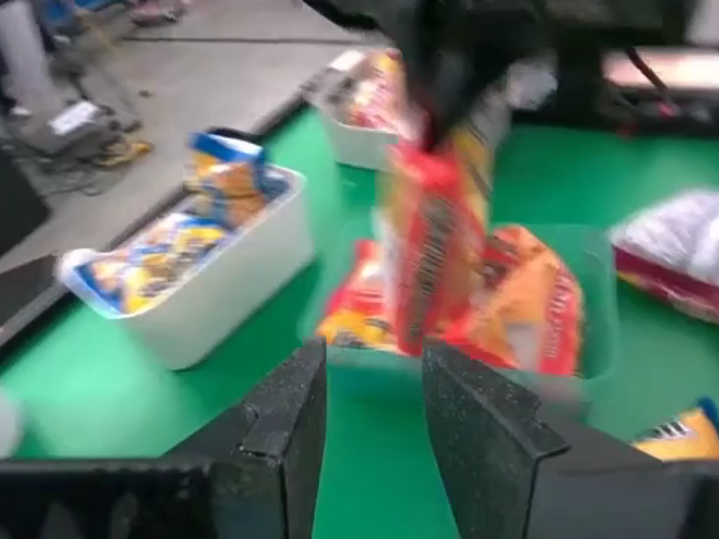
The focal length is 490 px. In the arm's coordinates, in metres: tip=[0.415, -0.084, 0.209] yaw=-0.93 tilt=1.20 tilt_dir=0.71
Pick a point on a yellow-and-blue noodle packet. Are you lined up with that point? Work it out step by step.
Yellow-and-blue noodle packet: at (691, 439)
Going straight down, the gripper lands: below the image
Offset right in the image ≈ 0.142 m
Offset up in the image ≈ 0.056 m
Image right, in the arm's axes = (cos(yaw), sin(yaw)) = (cos(-0.93), sin(-0.93)) = (0.598, -0.802)
Image up, in the arm's axes = (-sin(yaw), cos(yaw)) = (0.802, 0.598)
Move = offset right * image right + offset up * image up = 0.142 * (0.598, -0.802) + 0.056 * (0.802, 0.598) = (0.130, -0.080) m
Goal = tip + move = (0.415, -0.084) + (0.130, -0.080) = (0.545, -0.164) m
Distance to move = sqrt(0.130^2 + (-0.080)^2) = 0.153 m
Lined up (within 0.02 m)? 0.153 >= 0.02, so no
